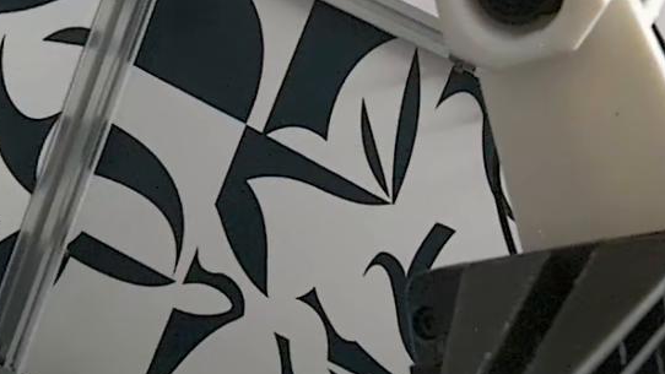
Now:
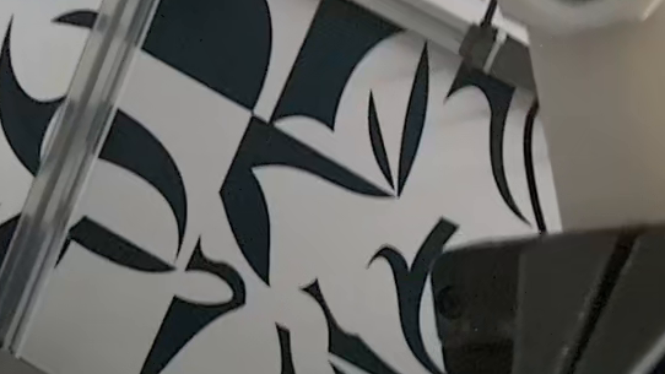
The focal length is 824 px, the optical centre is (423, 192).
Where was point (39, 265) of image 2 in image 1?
[39, 282]
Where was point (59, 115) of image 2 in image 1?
[54, 132]
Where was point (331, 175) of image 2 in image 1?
[327, 184]
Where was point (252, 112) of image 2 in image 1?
[245, 123]
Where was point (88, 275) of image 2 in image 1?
[88, 290]
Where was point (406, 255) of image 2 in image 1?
[402, 260]
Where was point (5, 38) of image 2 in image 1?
out of view
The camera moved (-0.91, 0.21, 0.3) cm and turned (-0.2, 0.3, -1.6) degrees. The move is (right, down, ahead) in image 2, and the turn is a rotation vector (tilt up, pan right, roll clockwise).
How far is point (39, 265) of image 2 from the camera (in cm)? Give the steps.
In image 1: (39, 282)
Lens distortion: small
With the camera's turn undone = (39, 282) rotated by (0.2, -0.3, 1.6) degrees = (32, 268)
Disparity in x = 32 - 39 = -7 px, too small to triangulate
Depth: about 82.7 cm
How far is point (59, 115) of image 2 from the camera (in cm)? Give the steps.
In image 1: (54, 132)
Lens distortion: small
With the camera's turn undone = (54, 132) rotated by (0.2, -0.3, 1.6) degrees = (51, 119)
Disparity in x = 51 - 59 = -8 px, too small to triangulate
Depth: about 79.6 cm
